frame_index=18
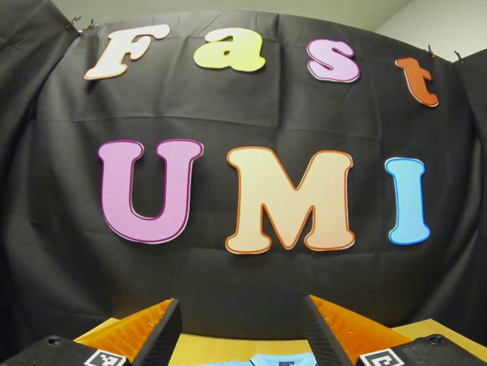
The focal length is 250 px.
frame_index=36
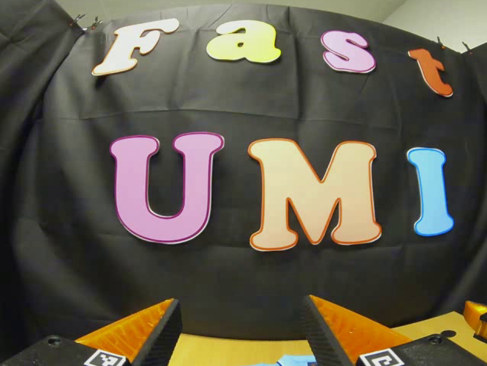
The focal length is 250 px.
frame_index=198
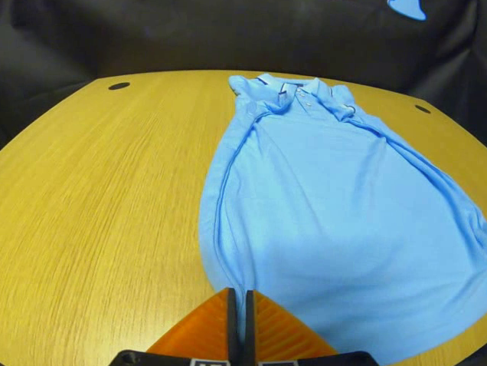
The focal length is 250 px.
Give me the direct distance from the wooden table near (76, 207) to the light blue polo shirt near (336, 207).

24.1 centimeters

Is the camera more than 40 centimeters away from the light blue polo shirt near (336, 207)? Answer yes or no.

no

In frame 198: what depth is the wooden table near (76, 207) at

18.9 centimeters

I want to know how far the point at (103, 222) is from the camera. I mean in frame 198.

18.0 centimeters

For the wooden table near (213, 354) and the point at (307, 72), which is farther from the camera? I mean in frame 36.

the point at (307, 72)

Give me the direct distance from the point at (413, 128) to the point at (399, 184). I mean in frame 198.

27.4 centimeters

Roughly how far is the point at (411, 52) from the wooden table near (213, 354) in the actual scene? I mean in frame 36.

127.4 centimeters

